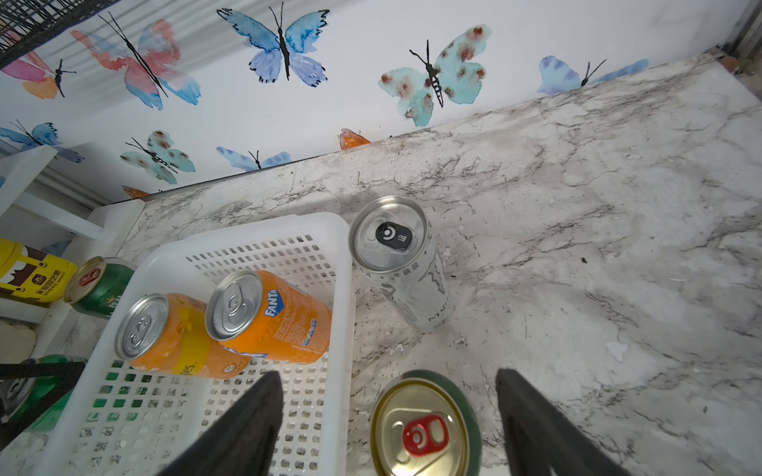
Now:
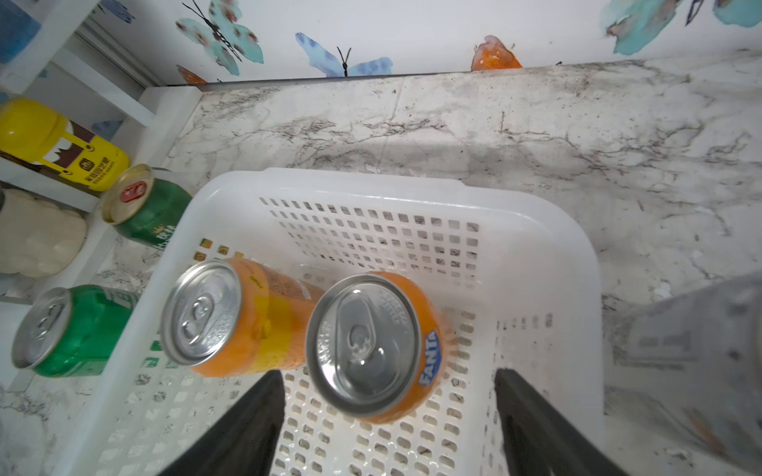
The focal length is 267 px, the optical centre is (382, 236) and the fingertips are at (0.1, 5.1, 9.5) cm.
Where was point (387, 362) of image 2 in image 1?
[247, 309]
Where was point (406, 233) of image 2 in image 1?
[280, 253]
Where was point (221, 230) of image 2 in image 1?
[160, 284]
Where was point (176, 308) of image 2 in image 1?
[126, 328]
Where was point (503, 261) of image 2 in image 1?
[338, 253]
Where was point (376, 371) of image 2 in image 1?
[241, 315]
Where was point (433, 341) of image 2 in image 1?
[275, 294]
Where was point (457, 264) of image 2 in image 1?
[319, 266]
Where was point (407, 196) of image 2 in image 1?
[269, 229]
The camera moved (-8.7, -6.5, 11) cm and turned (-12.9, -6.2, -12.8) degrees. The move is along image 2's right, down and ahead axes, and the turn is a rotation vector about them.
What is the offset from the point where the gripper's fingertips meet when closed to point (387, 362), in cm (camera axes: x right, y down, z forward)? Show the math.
Same point in image 1: (247, 309)
Lens distortion: small
With the camera's turn undone = (247, 309) rotated by (12.9, 6.2, 12.8) degrees = (279, 220)
Shift in y = 220 - 362 = -142 px
Pixels from centre = 220 - 236 = -16 px
Depth = (focal length × move down - pixels from centre × move ahead) / shift = (267 × (-6.5) - (-16) × 11) / (-142) = (-1735.5 - (-176)) / (-142) = -1559.5 / (-142) = 11.0 cm
Right of the camera ≈ 0.2 cm
Down from the camera ≈ 4.8 cm
From the fingertips = (right, down, depth) - fingertips = (0.2, 4.8, 11.0) - (0.1, 5.1, 9.5) = (0.1, -0.3, 1.5) cm
Between the fingers? maybe
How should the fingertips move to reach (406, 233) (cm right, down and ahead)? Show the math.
Same point in image 1: (280, 253)
Lens distortion: small
With the camera's turn undone = (280, 253) rotated by (12.9, 6.2, 12.8) degrees = (316, 174)
Shift in x = 316 - 406 = -90 px
Pixels from centre = 316 - 382 = -66 px
Depth = (focal length × move right - pixels from centre × move ahead) / shift = (267 × (-8.7) - (-66) × 11) / (-90) = (-2322.9 - (-726)) / (-90) = -1596.9 / (-90) = 17.7 cm
Right of the camera = (x - centre x) × depth / focal length = (406 - 382) × 17.7 / 267 = 1.6 cm
Down from the camera = (y - centre y) × depth / focal length = (233 - 236) × 17.7 / 267 = -0.2 cm
From the fingertips = (right, down, depth) - fingertips = (1.6, -0.2, 17.7) - (0.1, 5.1, 9.5) = (1.5, -5.3, 8.2) cm
Between the fingers? no
